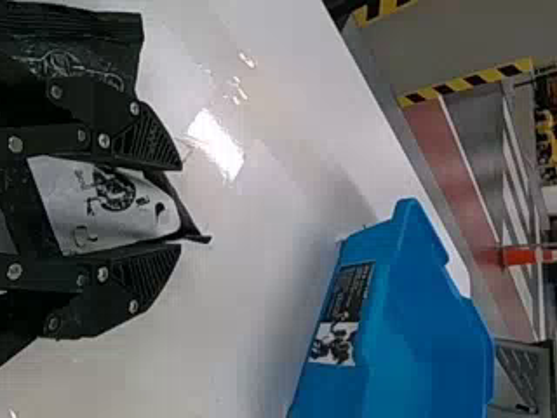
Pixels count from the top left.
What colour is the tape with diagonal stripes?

Yellow and black

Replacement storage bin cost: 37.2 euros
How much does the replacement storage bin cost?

The replacement storage bin costs 37.2 euros.

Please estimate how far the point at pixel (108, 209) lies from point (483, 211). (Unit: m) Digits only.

4.49

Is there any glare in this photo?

Yes, bright light reflects off the shiny white surface.

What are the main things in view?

Gripper jaws, a black and white package, a white surface, a blue bin, striped tape, an orange object

